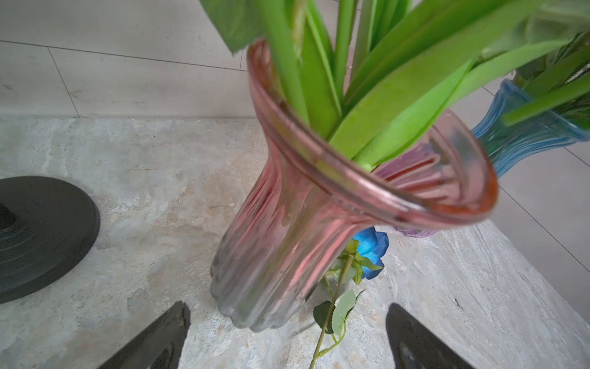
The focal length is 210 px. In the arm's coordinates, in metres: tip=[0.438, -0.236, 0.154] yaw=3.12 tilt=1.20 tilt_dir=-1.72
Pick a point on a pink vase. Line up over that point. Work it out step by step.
Pink vase: pixel (255, 279)
Going straight down, the gripper lands at: (239, 346)
Error right in the image ≈ -0.009 m, after correcting for the viewing angle (in raw pixels, the point is right of the landing spot)
Error up in the image ≈ 0.026 m
Image right, in the arm's axes = (cos(yaw), sin(yaw)) = (cos(3.12), sin(3.12)) = (-1.000, 0.022)
Image up, in the arm's axes = (-sin(yaw), cos(yaw)) = (-0.022, -1.000)
Move = error right · image right + error up · image up = -0.009 · (-1.000, 0.022) + 0.026 · (-0.022, -1.000) = (0.008, -0.026) m
Target = tip + move = (0.438, -0.236) + (0.008, -0.026) = (0.446, -0.262) m
Length of the move = √(0.008² + (-0.026)²) = 0.027 m
Already lined up (within 0.02 m)? 0.027 ≥ 0.02, so no
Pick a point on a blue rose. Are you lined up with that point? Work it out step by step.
Blue rose: pixel (373, 241)
Going straight down, the gripper lands at: (239, 346)
Error right in the image ≈ 0.137 m
Error up in the image ≈ 0.096 m
Image right, in the arm's axes = (cos(yaw), sin(yaw)) = (cos(3.12), sin(3.12)) = (-1.000, 0.022)
Image up, in the arm's axes = (-sin(yaw), cos(yaw)) = (-0.022, -1.000)
Move = error right · image right + error up · image up = 0.137 · (-1.000, 0.022) + 0.096 · (-0.022, -1.000) = (-0.139, -0.093) m
Target = tip + move = (0.438, -0.236) + (-0.139, -0.093) = (0.299, -0.329) m
Length of the move = √((-0.139)² + (-0.093)²) = 0.167 m
Lined up (within 0.02 m)? 0.167 ≥ 0.02, so no
